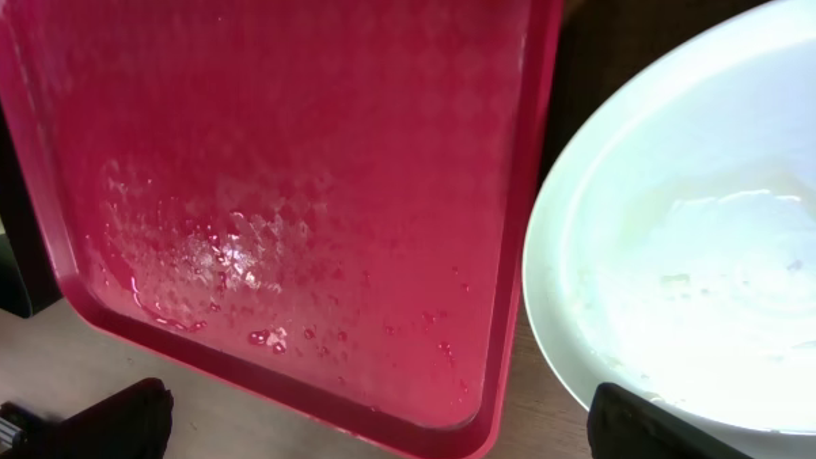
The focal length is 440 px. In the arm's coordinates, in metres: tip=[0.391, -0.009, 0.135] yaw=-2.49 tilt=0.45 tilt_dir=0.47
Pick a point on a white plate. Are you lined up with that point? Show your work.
White plate: at (670, 251)
Going straight down, the gripper lands at: (504, 225)
Gap right in the picture ≈ 0.069 m
Gap up in the picture ≈ -0.001 m
Picture right, in the arm's axes = (cos(yaw), sin(yaw)) = (cos(-2.49), sin(-2.49)) = (-0.795, -0.606)
Picture up, in the arm's axes = (-sin(yaw), cos(yaw)) = (0.606, -0.795)
Move = gap right × picture right + gap up × picture up = 0.069 × (-0.795, -0.606) + (-0.001) × (0.606, -0.795) = (-0.055, -0.041) m
Goal = tip + move = (0.391, -0.009) + (-0.055, -0.041) = (0.336, -0.050) m
Length of the move = √((-0.055)² + (-0.041)²) = 0.069 m
Lined up (within 0.02 m)? 0.069 ≥ 0.02, so no
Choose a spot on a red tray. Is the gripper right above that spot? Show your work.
Red tray: at (280, 145)
Going straight down, the gripper lands at: (504, 225)
Gap right in the picture ≈ -0.134 m
Gap up in the picture ≈ 0.029 m
Picture right, in the arm's axes = (cos(yaw), sin(yaw)) = (cos(-2.49), sin(-2.49)) = (-0.795, -0.606)
Picture up, in the arm's axes = (-sin(yaw), cos(yaw)) = (0.606, -0.795)
Move = gap right × picture right + gap up × picture up = -0.134 × (-0.795, -0.606) + 0.029 × (0.606, -0.795) = (0.124, 0.058) m
Goal = tip + move = (0.391, -0.009) + (0.124, 0.058) = (0.515, 0.049) m
Length of the move = √(0.124² + 0.058²) = 0.137 m
Lined up (within 0.02 m)? 0.137 ≥ 0.02, so no
